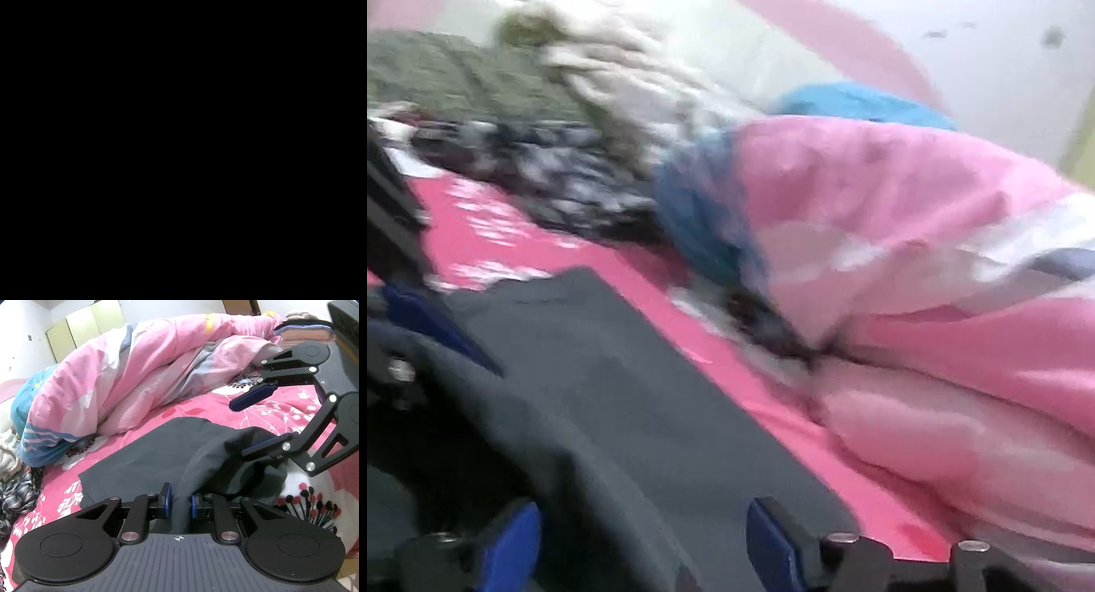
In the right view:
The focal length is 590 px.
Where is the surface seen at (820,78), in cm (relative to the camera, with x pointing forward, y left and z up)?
(132.7, -21.7, 50.6)

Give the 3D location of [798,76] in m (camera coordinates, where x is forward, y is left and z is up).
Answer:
(1.290, -0.162, 0.494)

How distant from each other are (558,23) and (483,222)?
528 millimetres

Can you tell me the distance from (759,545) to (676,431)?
6.07 inches

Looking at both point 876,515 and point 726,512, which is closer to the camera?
point 726,512

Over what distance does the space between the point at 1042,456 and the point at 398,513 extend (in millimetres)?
408

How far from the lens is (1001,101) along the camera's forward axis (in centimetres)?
177.7

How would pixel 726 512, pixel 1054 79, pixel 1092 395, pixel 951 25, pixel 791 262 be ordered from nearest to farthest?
pixel 726 512 < pixel 1092 395 < pixel 791 262 < pixel 951 25 < pixel 1054 79

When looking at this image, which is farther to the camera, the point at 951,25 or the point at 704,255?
the point at 951,25

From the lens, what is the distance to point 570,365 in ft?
0.888

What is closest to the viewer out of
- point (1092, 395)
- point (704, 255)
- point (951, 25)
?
point (1092, 395)

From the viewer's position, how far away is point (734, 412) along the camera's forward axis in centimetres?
30.7

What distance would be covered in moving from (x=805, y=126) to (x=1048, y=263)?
243 millimetres

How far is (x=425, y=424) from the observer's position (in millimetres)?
171

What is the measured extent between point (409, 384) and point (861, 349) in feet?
1.353

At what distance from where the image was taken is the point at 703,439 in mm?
277

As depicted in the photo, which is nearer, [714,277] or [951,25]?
[714,277]

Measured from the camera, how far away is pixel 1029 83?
1813mm

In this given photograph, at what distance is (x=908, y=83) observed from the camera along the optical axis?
149.5cm

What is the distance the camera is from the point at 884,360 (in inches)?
19.56

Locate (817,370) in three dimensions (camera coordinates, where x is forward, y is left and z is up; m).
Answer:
(0.568, -0.083, -0.069)

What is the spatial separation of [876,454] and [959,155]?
248 millimetres

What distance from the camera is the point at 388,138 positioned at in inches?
22.30
